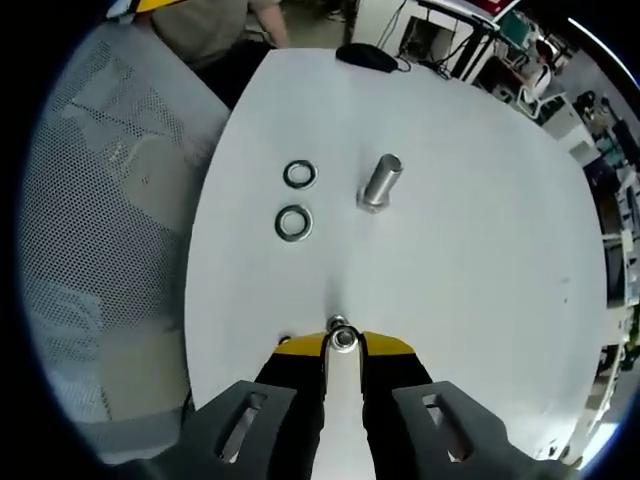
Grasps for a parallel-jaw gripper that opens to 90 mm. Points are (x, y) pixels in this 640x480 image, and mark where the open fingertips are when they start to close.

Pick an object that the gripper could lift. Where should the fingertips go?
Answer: [[344, 175], [414, 198]]

